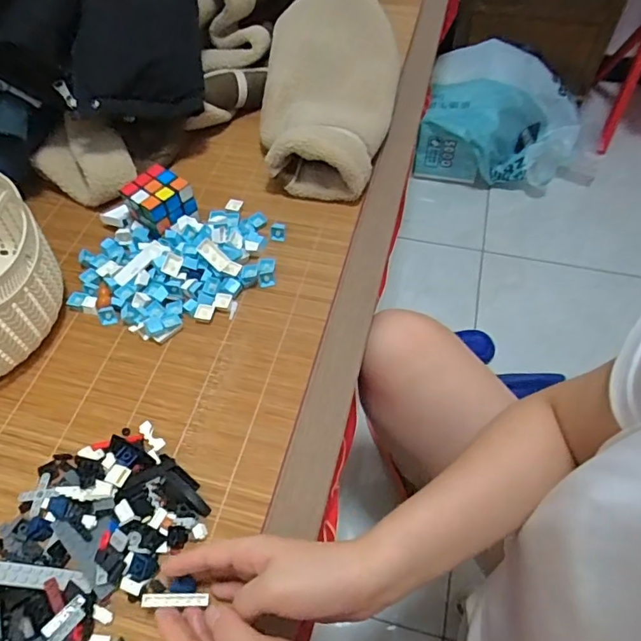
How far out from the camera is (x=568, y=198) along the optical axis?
133.0 cm

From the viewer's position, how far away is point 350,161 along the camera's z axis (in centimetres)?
61.4

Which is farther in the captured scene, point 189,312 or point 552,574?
point 189,312

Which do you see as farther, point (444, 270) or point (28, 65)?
point (444, 270)

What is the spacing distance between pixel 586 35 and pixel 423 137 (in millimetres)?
494

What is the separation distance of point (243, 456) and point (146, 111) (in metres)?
0.462

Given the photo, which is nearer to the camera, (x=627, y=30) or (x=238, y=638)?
(x=238, y=638)

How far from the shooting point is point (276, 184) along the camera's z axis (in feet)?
2.136

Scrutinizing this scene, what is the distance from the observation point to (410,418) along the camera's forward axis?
0.554 m

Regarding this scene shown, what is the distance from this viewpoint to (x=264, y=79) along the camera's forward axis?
75.6cm

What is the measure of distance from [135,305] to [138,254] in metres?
0.067

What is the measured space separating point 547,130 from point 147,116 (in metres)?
1.160

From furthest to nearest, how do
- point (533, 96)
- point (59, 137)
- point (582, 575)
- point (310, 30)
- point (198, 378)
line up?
point (533, 96)
point (310, 30)
point (59, 137)
point (198, 378)
point (582, 575)

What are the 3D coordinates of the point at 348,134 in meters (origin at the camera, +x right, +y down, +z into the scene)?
(0.035, -0.232, 0.627)

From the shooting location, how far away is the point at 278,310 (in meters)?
0.551

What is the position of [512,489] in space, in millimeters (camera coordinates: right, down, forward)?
(140, 124, 366)

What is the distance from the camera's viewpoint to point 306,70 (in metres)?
0.726

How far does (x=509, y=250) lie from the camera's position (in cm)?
124.1

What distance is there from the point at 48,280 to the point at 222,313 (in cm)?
17.7

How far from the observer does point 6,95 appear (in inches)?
23.25

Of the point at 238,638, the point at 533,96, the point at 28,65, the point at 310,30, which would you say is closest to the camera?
the point at 238,638

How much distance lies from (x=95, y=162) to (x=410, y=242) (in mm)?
805

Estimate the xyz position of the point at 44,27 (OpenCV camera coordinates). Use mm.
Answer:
(-303, -321, 551)
